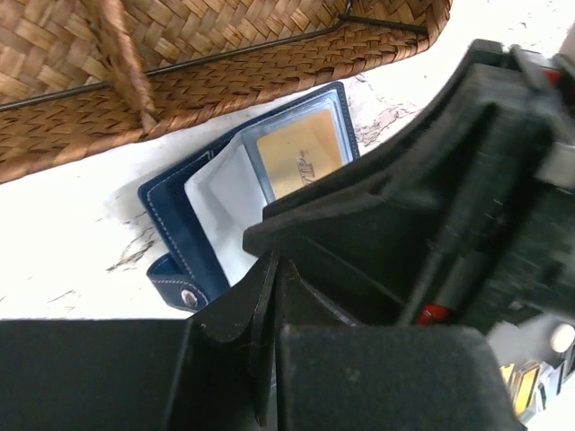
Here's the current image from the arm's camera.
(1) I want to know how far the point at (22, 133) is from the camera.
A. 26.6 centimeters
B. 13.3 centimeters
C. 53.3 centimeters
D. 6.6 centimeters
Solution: B.
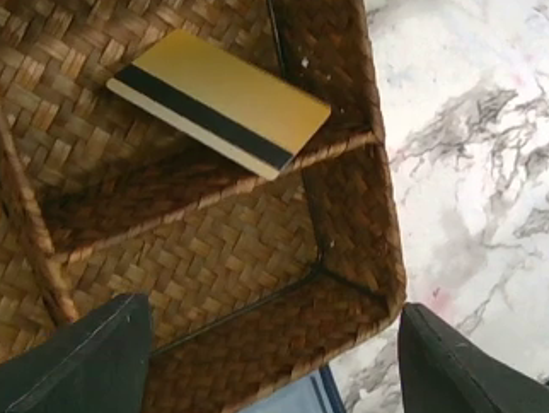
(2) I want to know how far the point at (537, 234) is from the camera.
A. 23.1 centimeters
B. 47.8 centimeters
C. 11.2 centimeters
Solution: B.
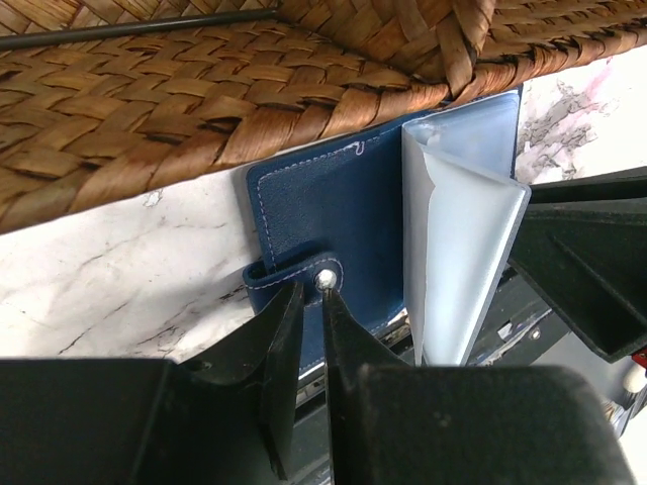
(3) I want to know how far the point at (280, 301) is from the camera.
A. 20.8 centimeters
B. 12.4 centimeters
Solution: B.
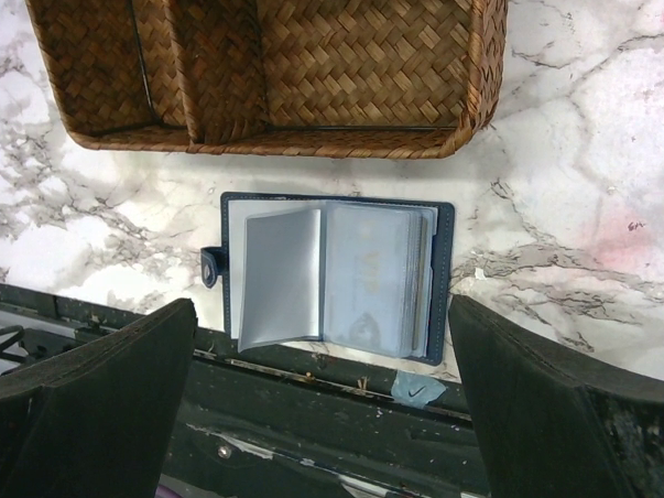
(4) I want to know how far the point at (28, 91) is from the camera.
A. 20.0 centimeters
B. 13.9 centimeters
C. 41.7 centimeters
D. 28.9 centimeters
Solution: C.
